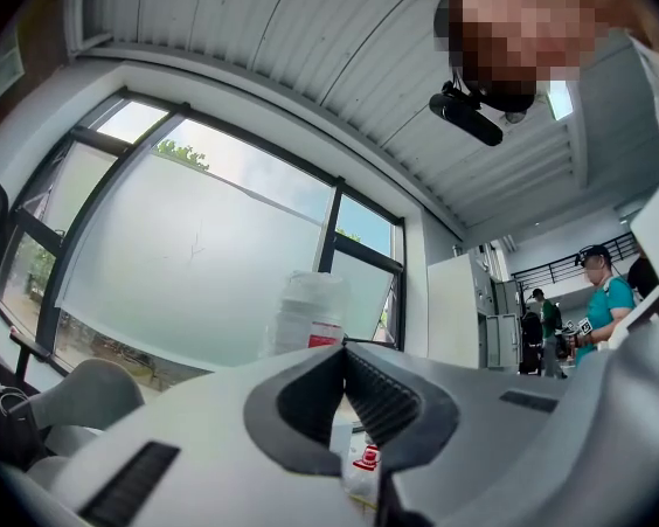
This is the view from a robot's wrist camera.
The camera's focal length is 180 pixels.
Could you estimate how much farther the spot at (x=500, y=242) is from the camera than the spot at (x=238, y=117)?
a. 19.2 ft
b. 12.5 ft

b.

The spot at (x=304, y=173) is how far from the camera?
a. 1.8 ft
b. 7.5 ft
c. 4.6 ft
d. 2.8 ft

c.

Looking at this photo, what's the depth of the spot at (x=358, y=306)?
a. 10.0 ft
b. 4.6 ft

b.

